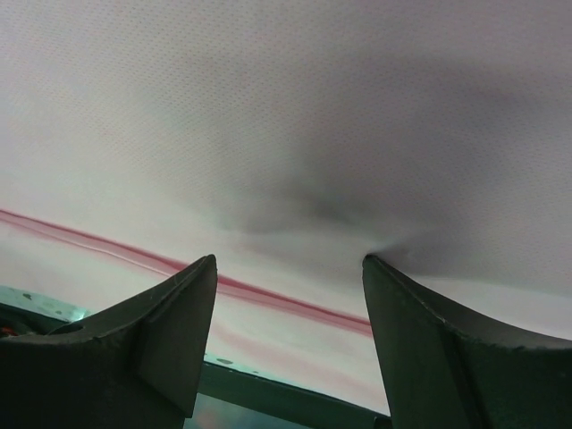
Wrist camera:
what depth is the spot at pixel (178, 407) at
I need it in inches. Digits only.
Answer: 3.9
Estimate how far from the lens the spot at pixel (334, 65) is. I need it in inches. Digits only.
Answer: 3.6
How far back from the lens is the spot at pixel (544, 26)? I need it in inches. Digits only.
Answer: 2.9
How far back from the lens is the spot at pixel (245, 244)? I need it in inches. Digits only.
Answer: 6.4
What's the distance to the spot at pixel (201, 196) from the camera position? I need it in inches. Digits only.
Answer: 5.7
How far would I have to move to get from the spot at pixel (245, 244) to the spot at pixel (201, 196) in a straight line? I need it in inches. Digits only.
Answer: 1.2
